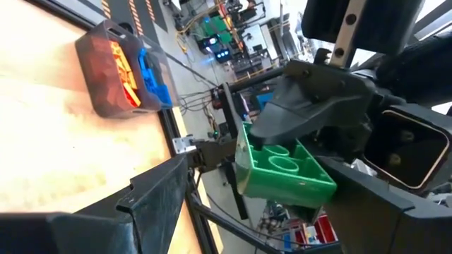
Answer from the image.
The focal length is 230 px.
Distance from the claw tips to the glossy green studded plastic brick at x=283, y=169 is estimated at 24 mm.
